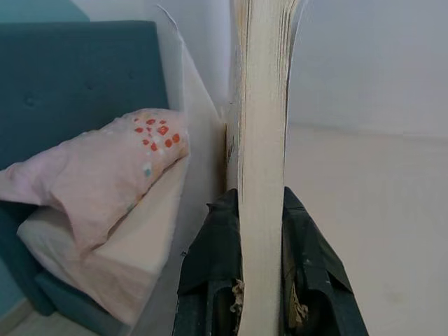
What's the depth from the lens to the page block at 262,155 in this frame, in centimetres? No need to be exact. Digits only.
8
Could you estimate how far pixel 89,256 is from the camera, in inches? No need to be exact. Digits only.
25
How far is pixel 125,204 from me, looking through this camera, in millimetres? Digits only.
720
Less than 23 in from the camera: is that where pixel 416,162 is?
no
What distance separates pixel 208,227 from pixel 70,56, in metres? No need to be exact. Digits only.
1.00
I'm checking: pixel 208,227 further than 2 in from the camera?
yes
